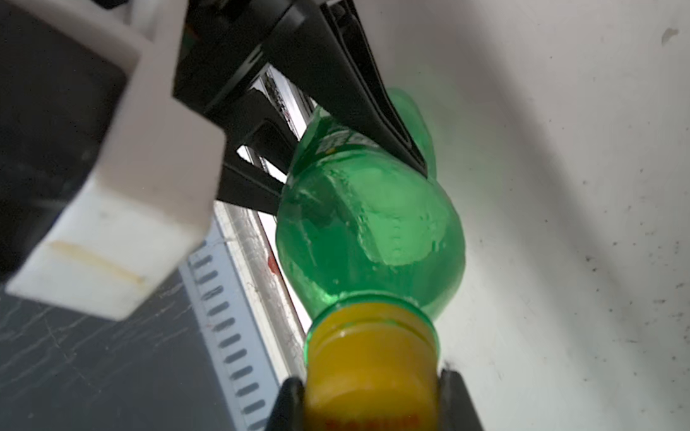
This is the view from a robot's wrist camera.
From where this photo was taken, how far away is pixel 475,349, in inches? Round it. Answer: Pixel 475,349 sits 11 in from the camera.
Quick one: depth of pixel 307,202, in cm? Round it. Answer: Measured from the camera, pixel 307,202 is 13 cm away.
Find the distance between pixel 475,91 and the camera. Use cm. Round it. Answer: Pixel 475,91 is at a depth of 27 cm.
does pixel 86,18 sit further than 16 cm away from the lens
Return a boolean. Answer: false
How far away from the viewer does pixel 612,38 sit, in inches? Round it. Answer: Pixel 612,38 sits 10 in from the camera.
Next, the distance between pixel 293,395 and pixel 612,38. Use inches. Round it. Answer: Between pixel 293,395 and pixel 612,38, the distance is 11 in.
